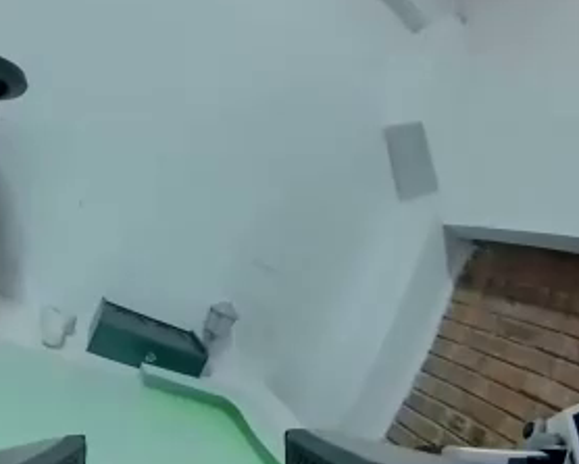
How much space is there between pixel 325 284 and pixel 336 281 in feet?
0.128

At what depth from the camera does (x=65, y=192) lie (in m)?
0.544

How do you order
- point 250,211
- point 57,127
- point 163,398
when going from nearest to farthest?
point 163,398 → point 57,127 → point 250,211

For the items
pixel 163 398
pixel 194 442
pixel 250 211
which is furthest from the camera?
pixel 250 211

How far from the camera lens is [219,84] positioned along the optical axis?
0.730 metres

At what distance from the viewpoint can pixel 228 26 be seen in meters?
0.737

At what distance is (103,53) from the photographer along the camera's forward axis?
576mm

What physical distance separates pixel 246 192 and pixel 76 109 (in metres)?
0.438

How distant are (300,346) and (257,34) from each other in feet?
2.830

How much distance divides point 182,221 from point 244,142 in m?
0.251

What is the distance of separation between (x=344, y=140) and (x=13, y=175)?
0.856m

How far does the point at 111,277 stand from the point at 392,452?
67.6 cm

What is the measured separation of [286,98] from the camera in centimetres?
83.4

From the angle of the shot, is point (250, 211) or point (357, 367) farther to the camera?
point (357, 367)

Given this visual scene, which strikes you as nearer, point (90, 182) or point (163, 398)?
point (163, 398)

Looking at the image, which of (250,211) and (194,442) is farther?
(250,211)

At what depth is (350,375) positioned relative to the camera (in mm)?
872

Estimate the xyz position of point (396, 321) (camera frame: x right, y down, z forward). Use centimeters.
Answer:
(30.7, 24.0, 88.3)

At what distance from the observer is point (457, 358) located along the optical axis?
0.874m

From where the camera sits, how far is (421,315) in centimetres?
94.2

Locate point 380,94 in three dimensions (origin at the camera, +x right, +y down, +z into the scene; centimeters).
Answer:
(30.0, -43.6, 102.6)

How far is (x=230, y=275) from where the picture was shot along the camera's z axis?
76.4 cm

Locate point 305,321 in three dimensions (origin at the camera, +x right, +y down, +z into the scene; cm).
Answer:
(5.1, 25.4, 89.9)
